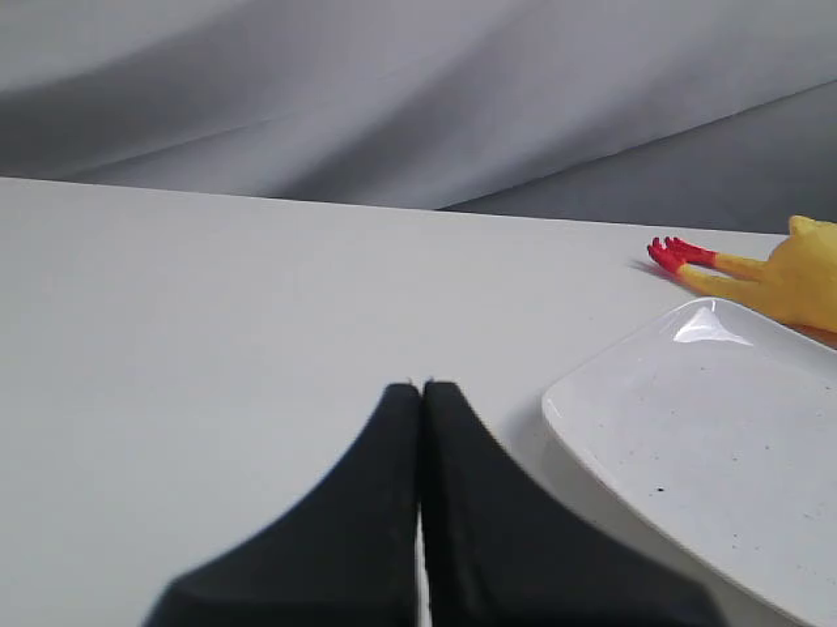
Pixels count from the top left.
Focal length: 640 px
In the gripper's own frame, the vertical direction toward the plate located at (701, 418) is down.
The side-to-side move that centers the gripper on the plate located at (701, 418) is 178 mm to the right.
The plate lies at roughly 408 mm from the camera.
